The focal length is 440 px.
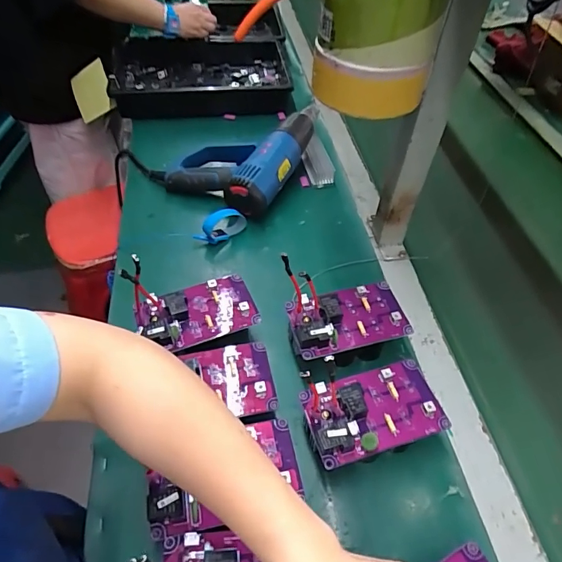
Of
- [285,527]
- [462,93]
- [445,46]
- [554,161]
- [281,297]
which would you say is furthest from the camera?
[462,93]

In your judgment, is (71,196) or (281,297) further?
(71,196)

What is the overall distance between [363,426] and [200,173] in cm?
46.2

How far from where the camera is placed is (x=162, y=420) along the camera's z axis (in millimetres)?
264

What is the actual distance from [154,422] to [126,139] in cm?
117.5

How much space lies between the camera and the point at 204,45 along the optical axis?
3.063 feet

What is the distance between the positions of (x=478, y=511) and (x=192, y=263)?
48.7cm

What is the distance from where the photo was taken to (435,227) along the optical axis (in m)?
0.700

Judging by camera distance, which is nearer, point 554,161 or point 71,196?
point 554,161

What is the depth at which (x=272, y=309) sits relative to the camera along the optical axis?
616 millimetres

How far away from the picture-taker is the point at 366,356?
0.553 m

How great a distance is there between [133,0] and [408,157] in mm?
614

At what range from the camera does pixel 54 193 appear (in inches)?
44.27

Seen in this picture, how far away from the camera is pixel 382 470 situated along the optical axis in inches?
18.55

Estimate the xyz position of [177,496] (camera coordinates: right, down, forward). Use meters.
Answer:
(-0.091, 0.188, 0.380)

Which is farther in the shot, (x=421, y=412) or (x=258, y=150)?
(x=258, y=150)

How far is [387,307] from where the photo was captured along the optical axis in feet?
1.767

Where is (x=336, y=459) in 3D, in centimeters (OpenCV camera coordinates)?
(5.4, 17.5, 42.6)

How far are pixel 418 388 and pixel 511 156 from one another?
0.783 metres

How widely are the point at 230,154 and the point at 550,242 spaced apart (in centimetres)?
68.8

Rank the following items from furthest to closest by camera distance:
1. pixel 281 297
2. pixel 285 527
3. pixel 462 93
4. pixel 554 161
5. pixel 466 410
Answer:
1. pixel 462 93
2. pixel 554 161
3. pixel 281 297
4. pixel 466 410
5. pixel 285 527

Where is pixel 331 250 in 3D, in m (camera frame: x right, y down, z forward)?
(0.078, -0.048, 0.678)

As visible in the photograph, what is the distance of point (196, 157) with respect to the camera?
77.1 cm
